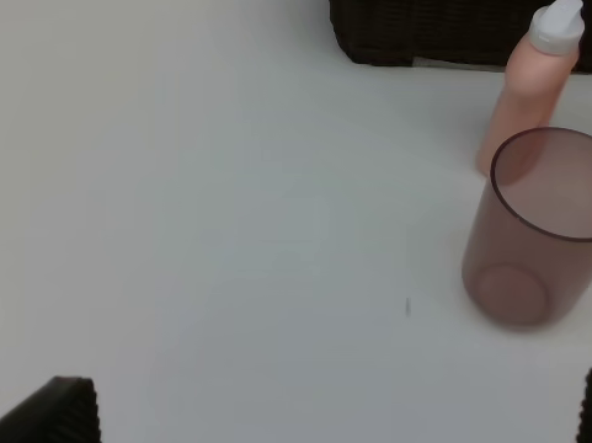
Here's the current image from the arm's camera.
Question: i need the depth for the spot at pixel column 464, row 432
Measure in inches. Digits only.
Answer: 14.8

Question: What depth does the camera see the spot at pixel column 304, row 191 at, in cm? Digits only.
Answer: 46.0

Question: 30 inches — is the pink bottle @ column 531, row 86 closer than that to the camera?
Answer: yes

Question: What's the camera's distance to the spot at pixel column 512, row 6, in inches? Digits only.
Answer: 18.3

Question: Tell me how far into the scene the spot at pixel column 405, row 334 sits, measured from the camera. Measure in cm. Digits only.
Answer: 40.6

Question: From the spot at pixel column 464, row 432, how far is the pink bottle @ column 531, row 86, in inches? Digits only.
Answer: 7.4

